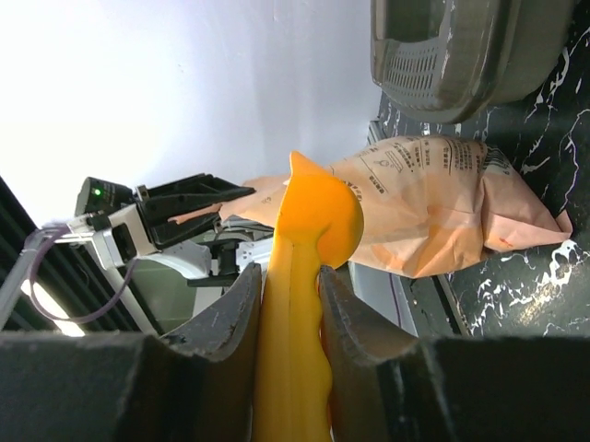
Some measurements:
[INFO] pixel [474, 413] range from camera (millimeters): 30
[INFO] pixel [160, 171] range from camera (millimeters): 912
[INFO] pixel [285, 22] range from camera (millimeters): 674
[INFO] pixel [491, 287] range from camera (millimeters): 388
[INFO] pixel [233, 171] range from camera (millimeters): 928
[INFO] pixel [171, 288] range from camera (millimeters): 3895
